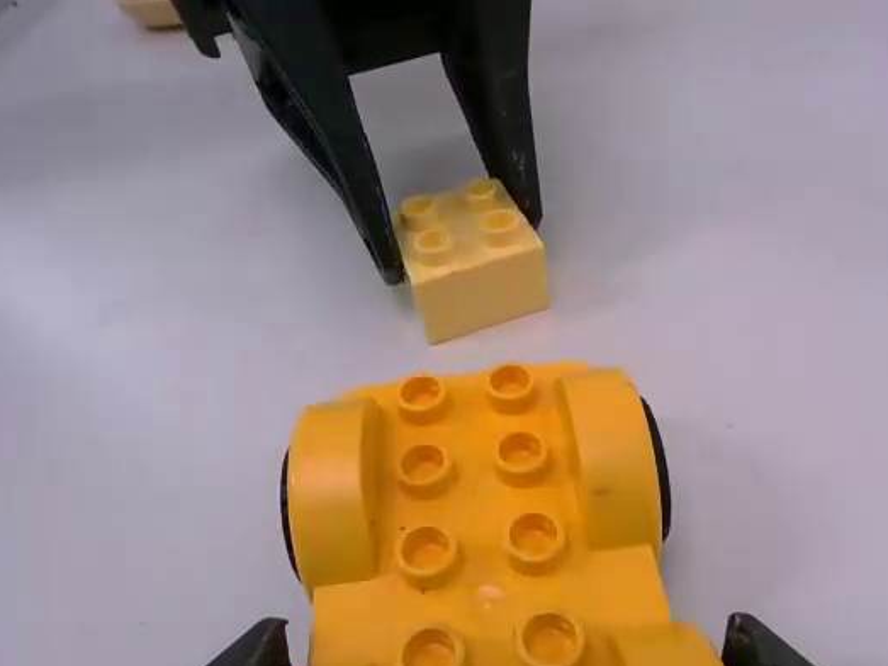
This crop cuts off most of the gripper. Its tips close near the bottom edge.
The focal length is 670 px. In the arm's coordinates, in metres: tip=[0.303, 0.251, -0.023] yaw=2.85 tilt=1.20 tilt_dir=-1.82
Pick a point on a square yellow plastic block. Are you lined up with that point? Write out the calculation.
Square yellow plastic block: at (474, 252)
Spot straight below the gripper: (513, 656)
Error right in the image ≈ -0.008 m
Error up in the image ≈ 0.096 m
Image right, in the arm's axes = (cos(yaw), sin(yaw)) = (cos(2.85), sin(2.85)) = (-0.958, 0.287)
Image up, in the arm's axes = (-sin(yaw), cos(yaw)) = (-0.287, -0.958)
Move = error right × image right + error up × image up = -0.008 × (-0.958, 0.287) + 0.096 × (-0.287, -0.958) = (-0.020, -0.094) m
Target = tip + move = (0.303, 0.251) + (-0.020, -0.094) = (0.283, 0.157) m
Distance to move = √((-0.020)² + (-0.094)²) = 0.096 m
Lined up (within 0.02 m)? 0.096 ≥ 0.02, so no
